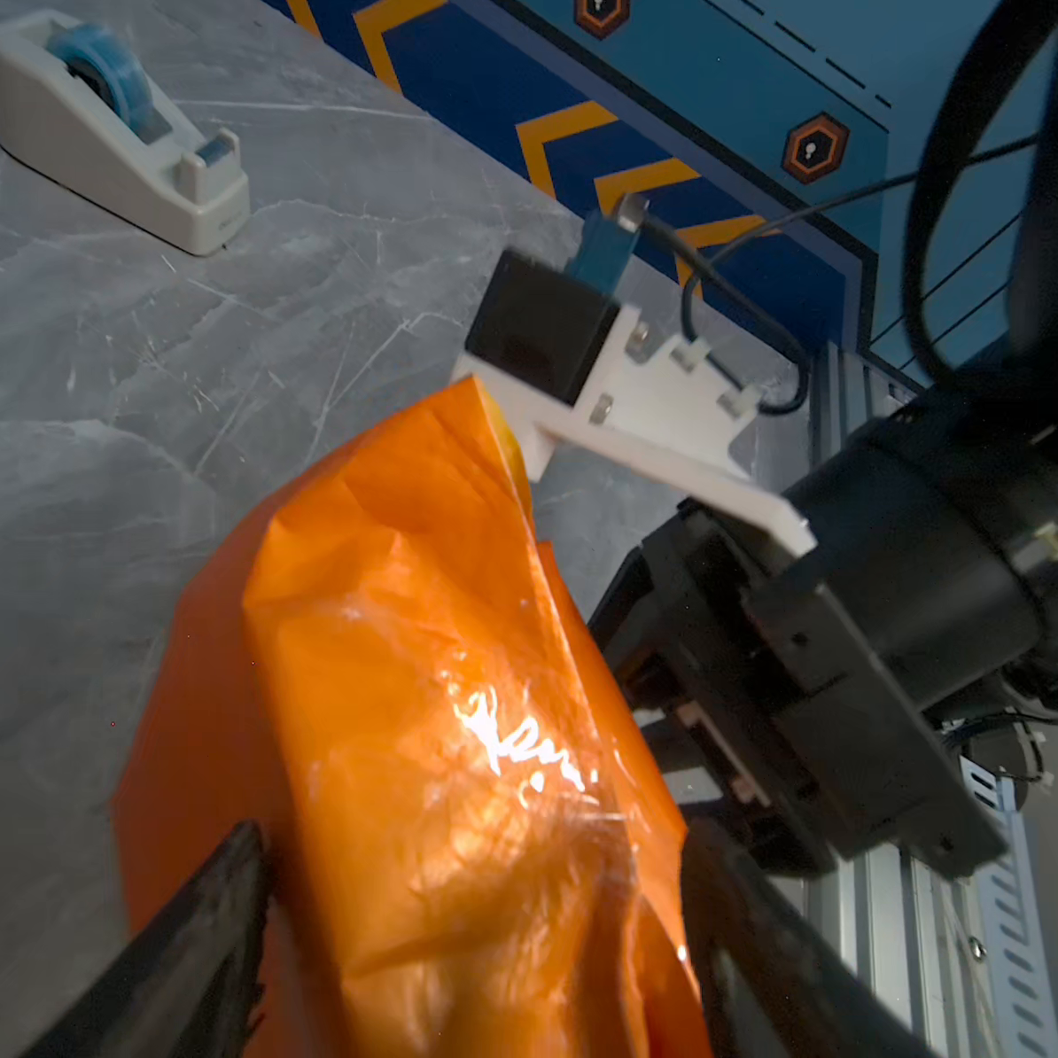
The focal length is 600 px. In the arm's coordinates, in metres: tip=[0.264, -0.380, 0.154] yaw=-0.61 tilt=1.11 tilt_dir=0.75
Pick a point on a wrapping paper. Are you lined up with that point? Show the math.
Wrapping paper: pixel (432, 730)
Spot straight below the gripper: (482, 852)
Offset right in the image ~ -0.012 m
Offset up in the image ~ 0.014 m
Image right, in the arm's axes = (cos(yaw), sin(yaw)) = (cos(-0.61), sin(-0.61)) = (0.820, -0.573)
Image up, in the arm's axes = (-sin(yaw), cos(yaw)) = (0.573, 0.820)
Move = offset right * image right + offset up * image up = -0.012 * (0.820, -0.573) + 0.014 * (0.573, 0.820) = (-0.002, 0.018) m
Target = tip + move = (0.264, -0.380) + (-0.002, 0.018) = (0.262, -0.362) m
Length of the move = sqrt((-0.002)**2 + 0.018**2) = 0.018 m
Lined up (within 0.02 m)? 0.018 < 0.02, so yes
